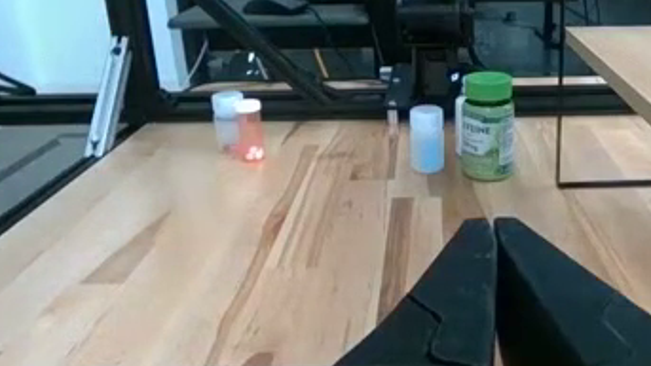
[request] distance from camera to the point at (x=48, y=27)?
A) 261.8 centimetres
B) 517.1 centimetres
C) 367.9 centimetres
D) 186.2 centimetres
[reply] C
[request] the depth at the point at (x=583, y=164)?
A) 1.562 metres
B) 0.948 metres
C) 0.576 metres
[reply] C
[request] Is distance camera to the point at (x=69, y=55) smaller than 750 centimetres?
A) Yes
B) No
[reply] A
